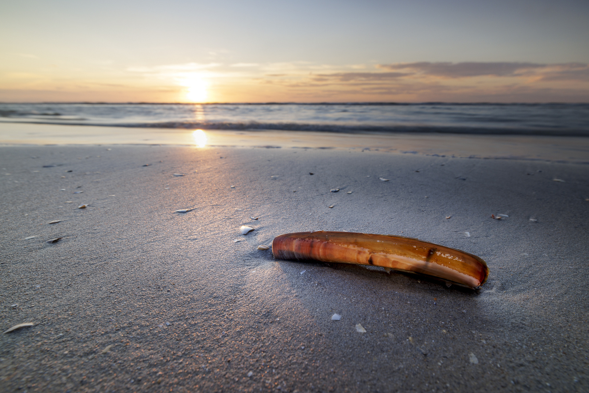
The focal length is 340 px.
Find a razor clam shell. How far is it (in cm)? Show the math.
Position in the image: (383, 254)
Opposite edges: (274, 239), (488, 268)
Span in the image = √((488 - 274)² + (268 - 239)²) = 216 px
Real span ≈ 13.0 cm
Depth = focal length · real span / span in the image = 340 · 13.0 / 216 = 20.5 cm
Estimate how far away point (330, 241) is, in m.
0.218
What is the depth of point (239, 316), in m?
0.183
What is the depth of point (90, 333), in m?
0.168
